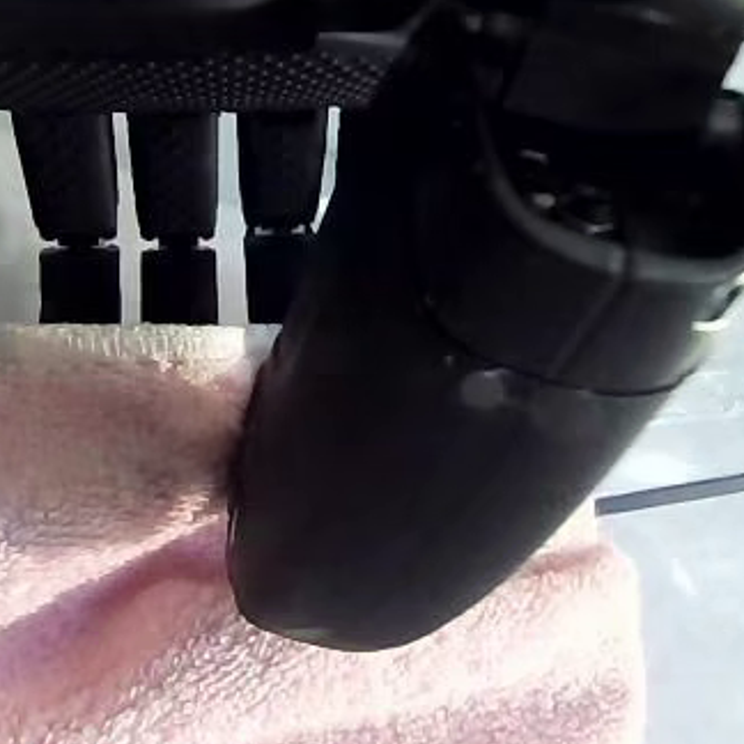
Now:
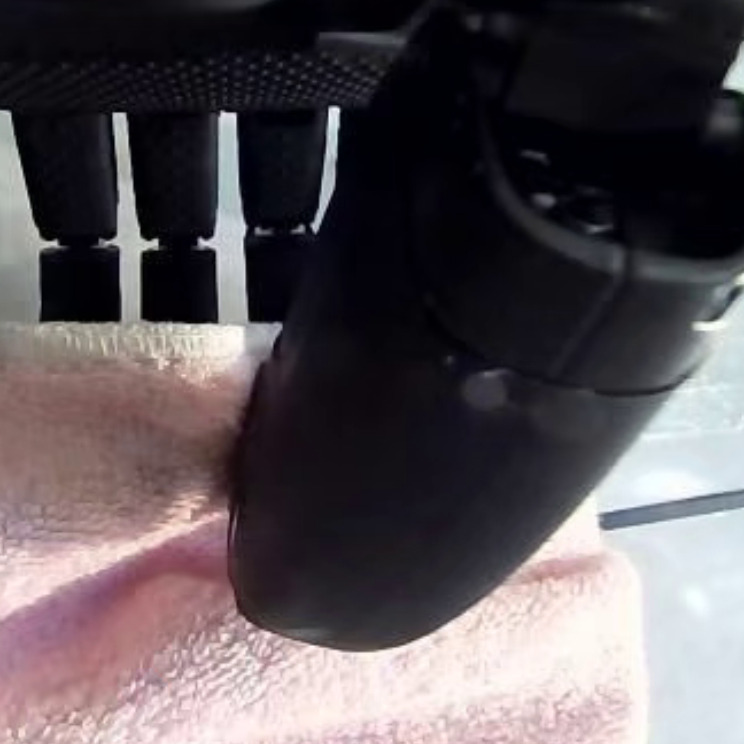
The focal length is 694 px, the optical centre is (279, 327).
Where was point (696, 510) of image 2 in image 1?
[689, 496]
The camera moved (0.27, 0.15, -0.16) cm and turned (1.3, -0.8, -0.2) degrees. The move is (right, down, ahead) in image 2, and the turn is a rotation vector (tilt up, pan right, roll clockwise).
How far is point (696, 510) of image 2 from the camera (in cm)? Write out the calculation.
In image 1: (689, 496)
Lens distortion: small
With the camera's turn undone = (689, 496) rotated by (-1.3, 0.8, 0.2) degrees = (704, 516)
Disparity in x = 704 - 696 = 8 px, too small to triangulate
Depth by eye: about 22.3 cm
